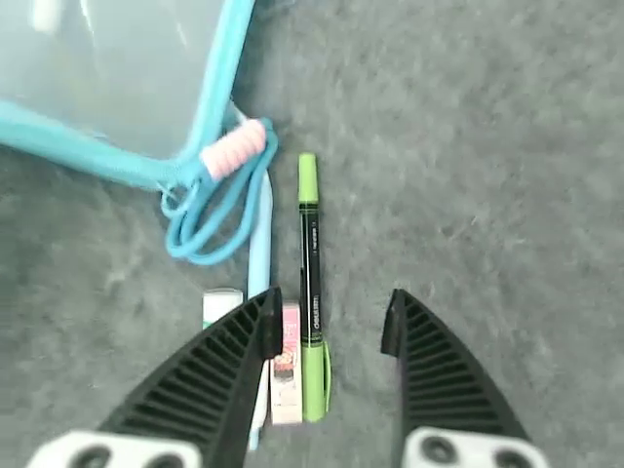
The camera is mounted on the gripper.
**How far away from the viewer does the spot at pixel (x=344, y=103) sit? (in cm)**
about 23.9 centimeters

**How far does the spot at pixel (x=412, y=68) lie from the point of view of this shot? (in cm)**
about 24.1 centimeters

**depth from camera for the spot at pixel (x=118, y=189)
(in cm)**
about 23.0 centimeters

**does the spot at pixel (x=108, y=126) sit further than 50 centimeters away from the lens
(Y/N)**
N

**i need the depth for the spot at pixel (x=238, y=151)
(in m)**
about 0.210 meters

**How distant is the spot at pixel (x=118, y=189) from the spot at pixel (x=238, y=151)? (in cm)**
about 7.1 centimeters

